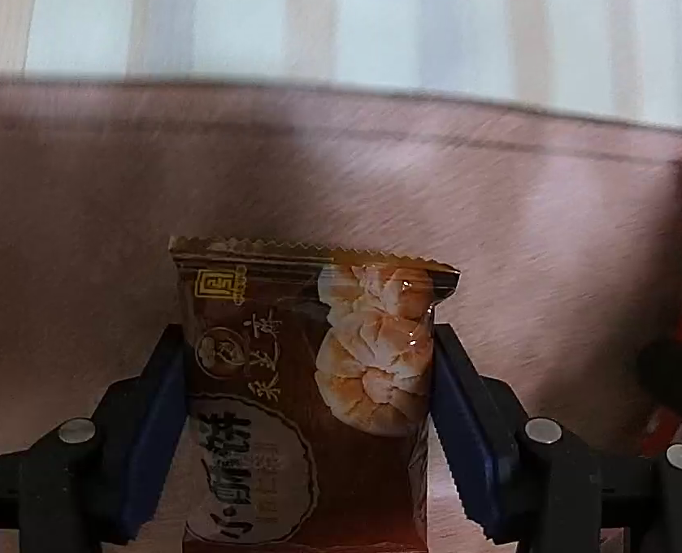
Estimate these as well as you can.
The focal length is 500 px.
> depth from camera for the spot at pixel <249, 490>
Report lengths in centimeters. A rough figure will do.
11 cm from the camera.
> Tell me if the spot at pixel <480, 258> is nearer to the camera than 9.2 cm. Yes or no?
No.
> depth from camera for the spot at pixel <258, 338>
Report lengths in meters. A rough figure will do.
It's 0.11 m away.
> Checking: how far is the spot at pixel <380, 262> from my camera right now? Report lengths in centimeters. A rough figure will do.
Looks like 11 cm.
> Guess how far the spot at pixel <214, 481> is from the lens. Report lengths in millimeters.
That's 108 mm.
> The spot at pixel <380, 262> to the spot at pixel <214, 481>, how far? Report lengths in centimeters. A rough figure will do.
My estimate is 6 cm.
